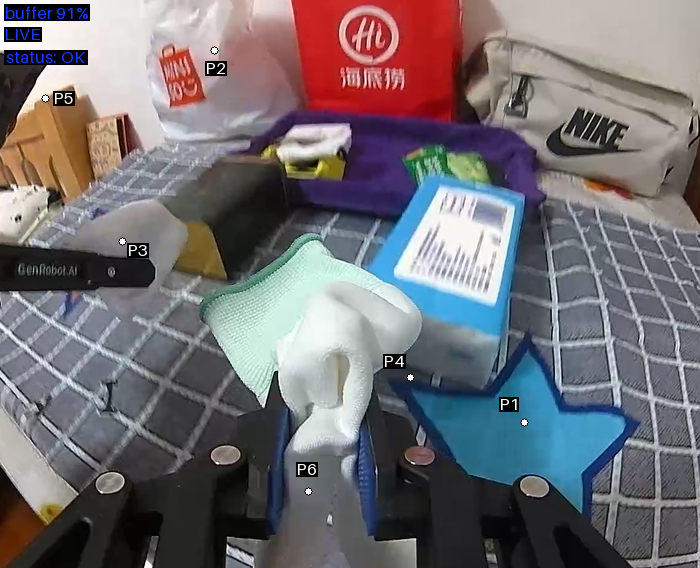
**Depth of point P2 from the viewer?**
42.3 centimetres

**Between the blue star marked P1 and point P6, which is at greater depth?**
the blue star marked P1

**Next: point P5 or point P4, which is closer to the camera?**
point P4

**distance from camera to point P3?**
20.0 centimetres

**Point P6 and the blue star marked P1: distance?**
16.5 centimetres

